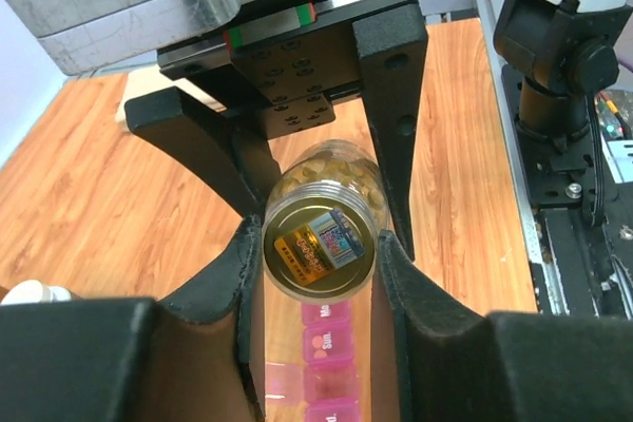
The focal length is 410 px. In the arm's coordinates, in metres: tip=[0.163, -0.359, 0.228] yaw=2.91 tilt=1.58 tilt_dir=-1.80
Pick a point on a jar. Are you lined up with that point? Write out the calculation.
Jar: pixel (327, 212)
Spot straight below the gripper: (324, 233)
Offset right in the image ≈ 0.006 m
Offset up in the image ≈ -0.004 m
Image right, in the arm's axes = (cos(yaw), sin(yaw)) = (cos(2.91), sin(2.91)) = (-0.973, 0.230)
Image up, in the arm's axes = (-sin(yaw), cos(yaw)) = (-0.230, -0.973)
Move = offset right × image right + offset up × image up = 0.006 × (-0.973, 0.230) + (-0.004) × (-0.230, -0.973) = (-0.005, 0.005) m
Goal = tip + move = (0.163, -0.359) + (-0.005, 0.005) = (0.158, -0.354) m
Length of the move = √((-0.005)² + 0.005²) = 0.007 m
Lined up (within 0.02 m)? 0.007 < 0.02, so yes
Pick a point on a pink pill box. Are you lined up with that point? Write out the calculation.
Pink pill box: pixel (327, 342)
Spot straight below the gripper: (324, 233)
Offset right in the image ≈ -0.051 m
Offset up in the image ≈ 0.028 m, after correcting for the viewing angle (in raw pixels, the point is below the landing spot)
Image right, in the arm's axes = (cos(yaw), sin(yaw)) = (cos(2.91), sin(2.91)) = (-0.973, 0.230)
Image up, in the arm's axes = (-sin(yaw), cos(yaw)) = (-0.230, -0.973)
Move = offset right × image right + offset up × image up = -0.051 × (-0.973, 0.230) + 0.028 × (-0.230, -0.973) = (0.043, -0.039) m
Goal = tip + move = (0.163, -0.359) + (0.043, -0.039) = (0.206, -0.398) m
Length of the move = √(0.043² + (-0.039)²) = 0.058 m
Lined up (within 0.02 m)? 0.058 ≥ 0.02, so no
